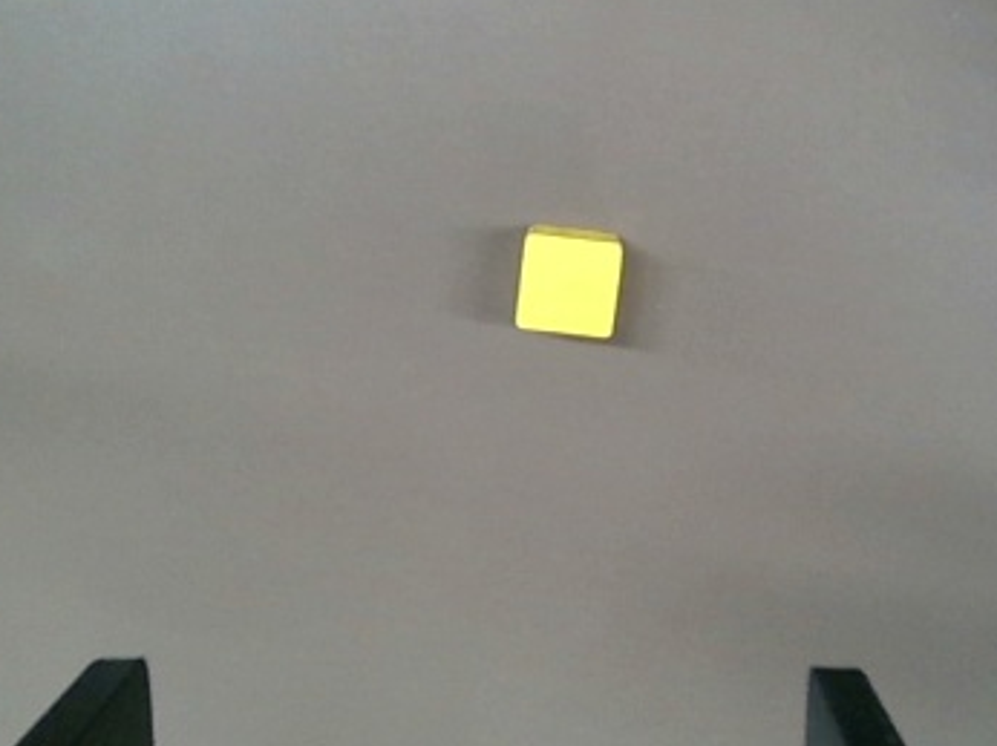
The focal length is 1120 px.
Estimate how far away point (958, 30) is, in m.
0.589
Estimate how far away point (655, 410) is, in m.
0.629
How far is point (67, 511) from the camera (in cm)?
65.3
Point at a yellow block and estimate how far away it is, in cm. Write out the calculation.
Position in the image: (566, 286)
Opposite edges: (563, 332), (576, 229)
Span in pixels = √((576 − 563)² + (332 − 229)²) = 104 px
Actual span ≈ 5.4 cm
Distance = focal length × actual span / span in pixels = 1120 × 5.4 / 104 = 58.2 cm
